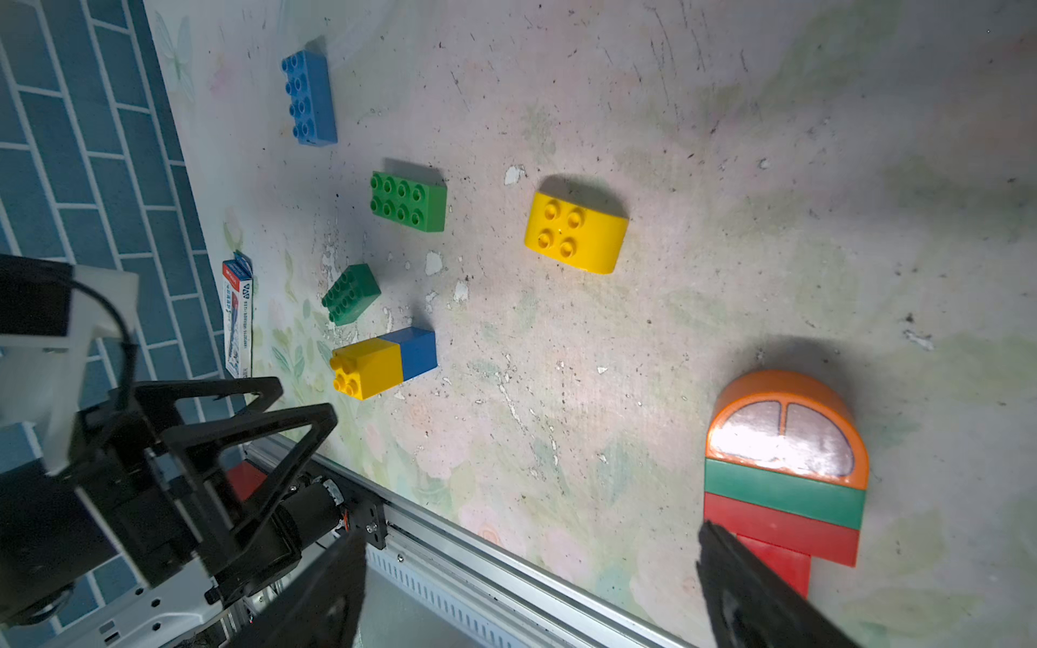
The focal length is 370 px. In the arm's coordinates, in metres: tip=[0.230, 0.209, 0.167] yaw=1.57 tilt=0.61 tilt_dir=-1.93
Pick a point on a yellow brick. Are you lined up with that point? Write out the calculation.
Yellow brick: at (570, 233)
Spot straight below the gripper: (667, 365)
Error right in the picture ≈ -0.056 m
Error up in the picture ≈ 0.073 m
Picture right, in the arm's axes = (cos(yaw), sin(yaw)) = (cos(1.57), sin(1.57)) = (0.001, 1.000)
Picture up, in the arm's axes = (-sin(yaw), cos(yaw)) = (-1.000, 0.001)
Move = error right × picture right + error up × picture up = -0.056 × (0.001, 1.000) + 0.073 × (-1.000, 0.001) = (-0.073, -0.056) m
Goal = tip + move = (0.230, 0.209) + (-0.073, -0.056) = (0.157, 0.153) m
Distance to move = √((-0.073)² + (-0.056)²) = 0.092 m
Lined up (within 0.02 m)? 0.092 ≥ 0.02, so no
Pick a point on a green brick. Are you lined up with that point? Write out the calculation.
Green brick: at (405, 201)
Spot straight below the gripper: (667, 365)
Error right in the picture ≈ -0.195 m
Error up in the picture ≈ 0.094 m
Picture right, in the arm's axes = (cos(yaw), sin(yaw)) = (cos(1.57), sin(1.57)) = (0.001, 1.000)
Picture up, in the arm's axes = (-sin(yaw), cos(yaw)) = (-1.000, 0.001)
Move = error right × picture right + error up × picture up = -0.195 × (0.001, 1.000) + 0.094 × (-1.000, 0.001) = (-0.094, -0.195) m
Goal = tip + move = (0.230, 0.209) + (-0.094, -0.195) = (0.136, 0.014) m
Distance to move = √((-0.094)² + (-0.195)²) = 0.216 m
Lined up (within 0.02 m)? 0.216 ≥ 0.02, so no
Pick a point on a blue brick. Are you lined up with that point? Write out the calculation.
Blue brick: at (308, 86)
Spot straight below the gripper: (667, 365)
Error right in the picture ≈ -0.307 m
Error up in the picture ≈ 0.186 m
Picture right, in the arm's axes = (cos(yaw), sin(yaw)) = (cos(1.57), sin(1.57)) = (0.001, 1.000)
Picture up, in the arm's axes = (-sin(yaw), cos(yaw)) = (-1.000, 0.001)
Move = error right × picture right + error up × picture up = -0.307 × (0.001, 1.000) + 0.186 × (-1.000, 0.001) = (-0.186, -0.307) m
Goal = tip + move = (0.230, 0.209) + (-0.186, -0.307) = (0.044, -0.098) m
Distance to move = √((-0.186)² + (-0.307)²) = 0.359 m
Lined up (within 0.02 m)? 0.359 ≥ 0.02, so no
